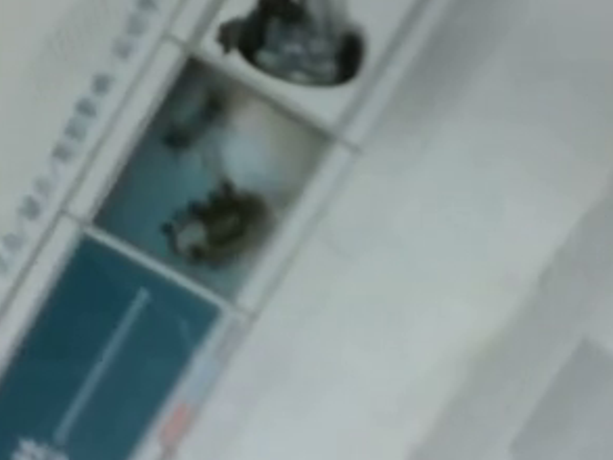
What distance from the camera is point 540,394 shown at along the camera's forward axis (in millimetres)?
187

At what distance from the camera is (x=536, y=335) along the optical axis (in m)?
0.188

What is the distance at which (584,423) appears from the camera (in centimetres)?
18.4

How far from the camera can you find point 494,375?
0.620ft

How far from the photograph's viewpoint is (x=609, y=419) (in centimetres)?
18.3

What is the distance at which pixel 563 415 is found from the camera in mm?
185
